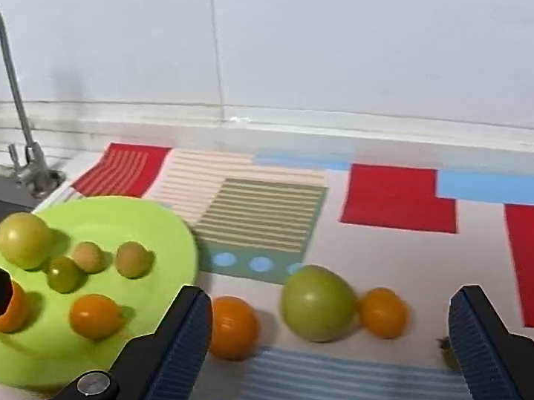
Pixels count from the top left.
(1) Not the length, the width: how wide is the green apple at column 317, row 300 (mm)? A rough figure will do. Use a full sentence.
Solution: From the image, the width of the green apple at column 317, row 300 is estimated at 50 millimeters.
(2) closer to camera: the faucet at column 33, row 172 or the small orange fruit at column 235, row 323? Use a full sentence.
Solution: Out of the faucet at column 33, row 172 and the small orange fruit at column 235, row 323, closest to the camera is the small orange fruit.
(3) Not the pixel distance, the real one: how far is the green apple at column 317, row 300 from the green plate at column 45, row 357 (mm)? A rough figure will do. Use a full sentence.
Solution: Measured point to point, the green apple at column 317, row 300 and the green plate at column 45, row 357 are 198 millimeters apart.
